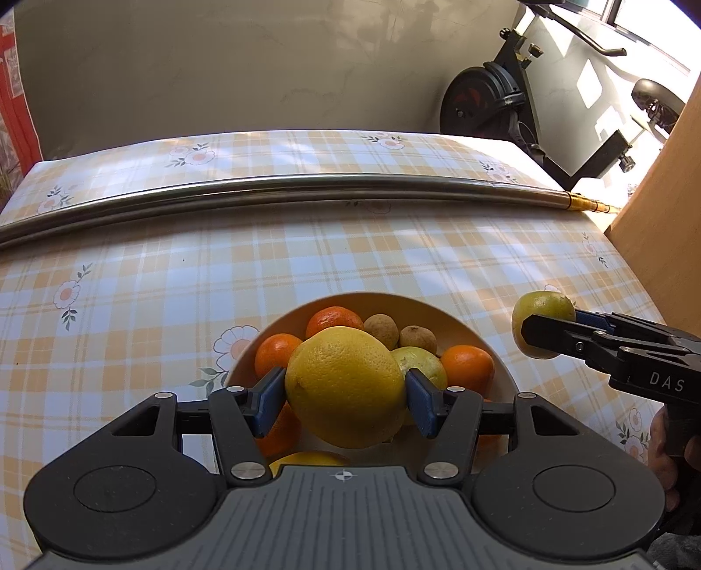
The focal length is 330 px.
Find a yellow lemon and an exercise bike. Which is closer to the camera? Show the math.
Yellow lemon: at (346, 386), depth ≈ 12.1 cm
Exercise bike: at (486, 101), depth ≈ 101.3 cm
Comparison: 12.1 < 101.3
Closer to the camera: yellow lemon
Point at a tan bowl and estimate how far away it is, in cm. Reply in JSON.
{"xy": [443, 314], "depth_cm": 23.0}
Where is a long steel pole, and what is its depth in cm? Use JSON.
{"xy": [281, 193], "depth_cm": 30.1}
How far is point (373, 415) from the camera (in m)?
0.122
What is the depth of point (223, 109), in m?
1.164
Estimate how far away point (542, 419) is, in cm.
7.5
